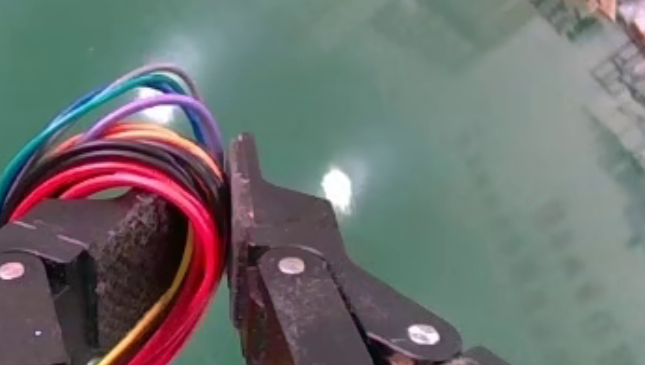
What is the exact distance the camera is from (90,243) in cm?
12.2

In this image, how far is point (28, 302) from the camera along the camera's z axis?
0.331ft

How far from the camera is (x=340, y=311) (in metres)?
0.11

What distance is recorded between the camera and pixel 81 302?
12.1 cm

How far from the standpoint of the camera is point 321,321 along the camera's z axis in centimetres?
10.5
